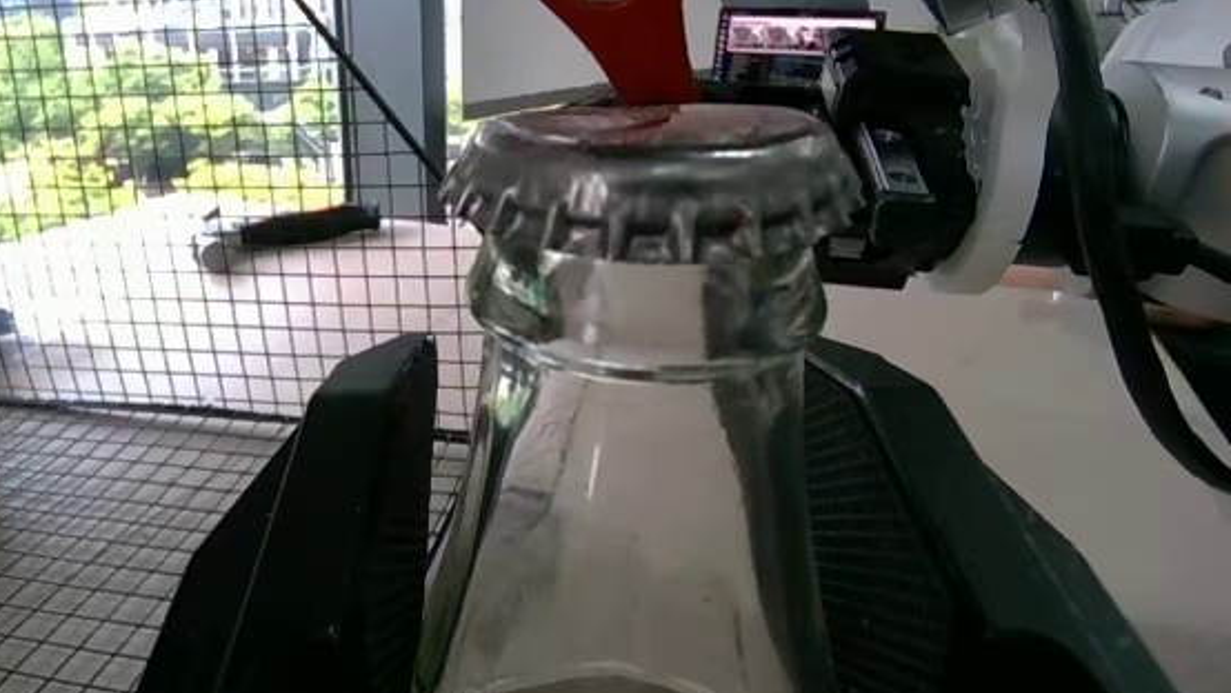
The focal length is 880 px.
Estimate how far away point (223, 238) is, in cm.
66.1
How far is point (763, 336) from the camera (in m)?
0.071
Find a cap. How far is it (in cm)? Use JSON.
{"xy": [694, 183], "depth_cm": 6.8}
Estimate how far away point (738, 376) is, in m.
0.072
